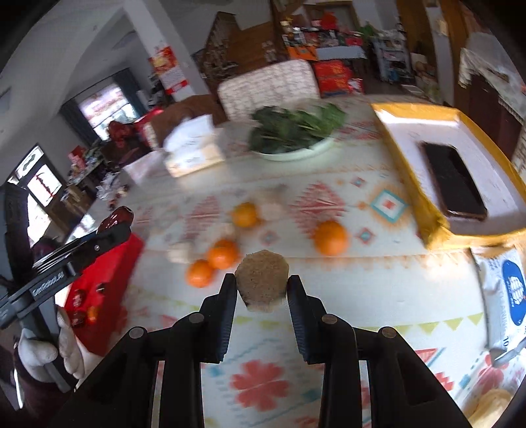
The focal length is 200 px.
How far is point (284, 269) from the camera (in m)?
0.114
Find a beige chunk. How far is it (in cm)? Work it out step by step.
Position in the image: (262, 274)
Opposite edges: (260, 311), (262, 250)
Size in pixels = √((262 - 260)² + (311 - 250)²) = 61 px
Actual size ≈ 3.7 cm
Distance from the camera = focal length · actual size / size in pixels = 200 · 3.7 / 61 = 12.1 cm
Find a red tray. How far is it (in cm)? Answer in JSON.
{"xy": [112, 275], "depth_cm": 26.4}
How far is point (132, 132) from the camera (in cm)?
289.9
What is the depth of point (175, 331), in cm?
6.7
